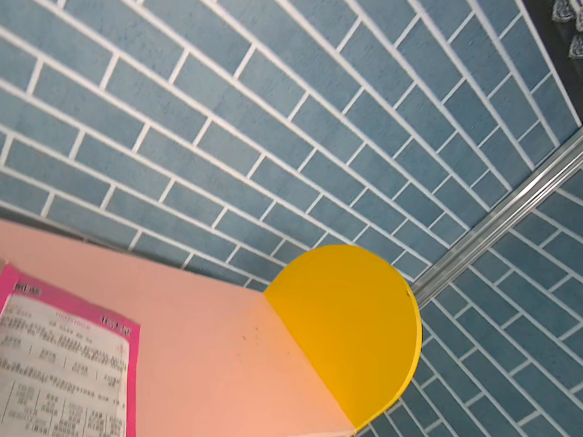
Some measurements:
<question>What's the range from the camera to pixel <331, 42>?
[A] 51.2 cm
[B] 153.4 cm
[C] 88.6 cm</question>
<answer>[A]</answer>
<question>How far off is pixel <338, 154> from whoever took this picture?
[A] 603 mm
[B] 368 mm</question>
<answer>[A]</answer>
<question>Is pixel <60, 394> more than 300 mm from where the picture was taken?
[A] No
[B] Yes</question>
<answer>[A]</answer>
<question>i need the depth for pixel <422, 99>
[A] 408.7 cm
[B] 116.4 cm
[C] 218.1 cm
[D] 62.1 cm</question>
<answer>[D]</answer>
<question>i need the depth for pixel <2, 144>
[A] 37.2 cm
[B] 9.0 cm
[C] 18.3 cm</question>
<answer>[A]</answer>
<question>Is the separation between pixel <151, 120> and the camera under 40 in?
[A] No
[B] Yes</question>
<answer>[B]</answer>
